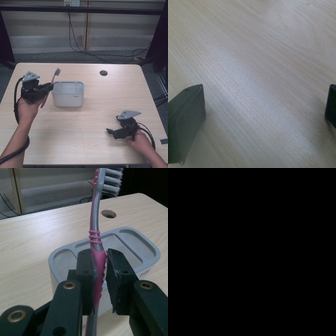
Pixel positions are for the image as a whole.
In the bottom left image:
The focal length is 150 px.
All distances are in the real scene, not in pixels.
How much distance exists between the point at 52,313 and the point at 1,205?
1683 mm

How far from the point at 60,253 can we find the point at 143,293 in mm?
142

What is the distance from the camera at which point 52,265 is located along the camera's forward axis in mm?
175

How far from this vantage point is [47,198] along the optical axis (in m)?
1.728

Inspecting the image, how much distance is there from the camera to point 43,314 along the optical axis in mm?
68

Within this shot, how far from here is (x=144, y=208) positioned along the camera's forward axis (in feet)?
1.768

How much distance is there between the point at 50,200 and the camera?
5.619 feet

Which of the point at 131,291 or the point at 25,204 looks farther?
the point at 25,204

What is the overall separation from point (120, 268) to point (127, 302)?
0.018m

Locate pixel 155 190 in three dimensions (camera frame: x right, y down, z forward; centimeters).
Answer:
(53.3, -45.5, 112.0)

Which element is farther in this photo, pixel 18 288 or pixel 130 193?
pixel 130 193

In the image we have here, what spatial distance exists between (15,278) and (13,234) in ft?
0.416

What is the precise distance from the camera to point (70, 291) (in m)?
0.068

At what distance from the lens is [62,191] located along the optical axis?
1837mm

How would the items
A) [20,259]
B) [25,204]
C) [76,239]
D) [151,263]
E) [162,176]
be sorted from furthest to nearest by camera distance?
1. [25,204]
2. [162,176]
3. [76,239]
4. [20,259]
5. [151,263]

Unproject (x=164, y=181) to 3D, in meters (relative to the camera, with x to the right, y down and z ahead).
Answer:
(0.558, -0.489, 1.047)

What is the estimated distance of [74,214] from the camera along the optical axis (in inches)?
17.96

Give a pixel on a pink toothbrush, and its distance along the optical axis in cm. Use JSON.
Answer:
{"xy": [97, 238], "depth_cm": 10.7}
